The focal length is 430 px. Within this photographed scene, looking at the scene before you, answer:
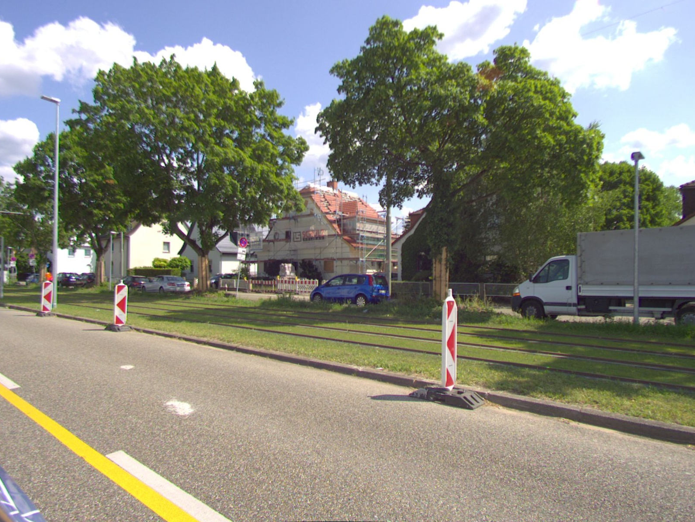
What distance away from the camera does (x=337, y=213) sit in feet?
121

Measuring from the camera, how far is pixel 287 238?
42.7 m

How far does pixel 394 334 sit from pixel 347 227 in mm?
28620

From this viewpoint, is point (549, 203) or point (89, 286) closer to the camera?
point (549, 203)

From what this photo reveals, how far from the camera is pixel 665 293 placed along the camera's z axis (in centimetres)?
1195

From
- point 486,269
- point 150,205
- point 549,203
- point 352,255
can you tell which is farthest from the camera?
point 352,255

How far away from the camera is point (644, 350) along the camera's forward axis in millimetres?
8572

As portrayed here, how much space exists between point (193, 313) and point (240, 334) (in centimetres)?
704

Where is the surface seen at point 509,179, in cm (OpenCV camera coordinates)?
(601, -295, 1622)

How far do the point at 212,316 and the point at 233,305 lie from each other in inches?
235

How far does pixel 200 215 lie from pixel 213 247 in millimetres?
3200

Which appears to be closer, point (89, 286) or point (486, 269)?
point (486, 269)

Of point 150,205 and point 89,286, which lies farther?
point 89,286

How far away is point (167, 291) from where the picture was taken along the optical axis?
98.1 feet

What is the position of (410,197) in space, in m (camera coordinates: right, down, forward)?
(3.18, -3.12, 21.85)

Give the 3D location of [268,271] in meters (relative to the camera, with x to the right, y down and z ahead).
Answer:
(-7.34, 0.91, 40.07)

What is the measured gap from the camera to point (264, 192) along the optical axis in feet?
84.2

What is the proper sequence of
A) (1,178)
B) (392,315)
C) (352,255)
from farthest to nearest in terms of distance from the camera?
(1,178) > (352,255) > (392,315)

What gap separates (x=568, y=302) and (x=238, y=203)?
2075 centimetres

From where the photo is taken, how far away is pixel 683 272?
11.8 meters

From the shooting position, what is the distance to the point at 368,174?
1962cm

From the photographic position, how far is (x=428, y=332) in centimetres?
1138

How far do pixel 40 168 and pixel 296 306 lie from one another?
28.4 m
